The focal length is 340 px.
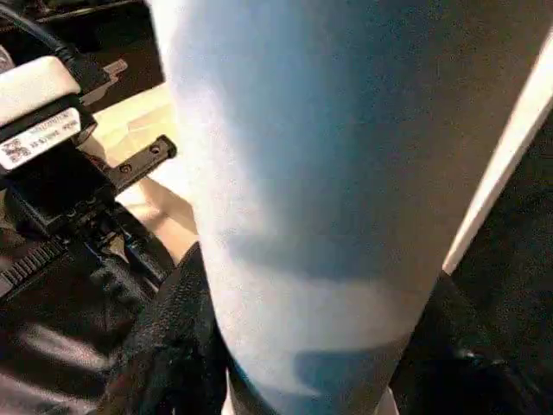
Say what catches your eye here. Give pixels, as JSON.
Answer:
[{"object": "leg", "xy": [301, 173]}]

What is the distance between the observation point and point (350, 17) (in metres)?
0.03
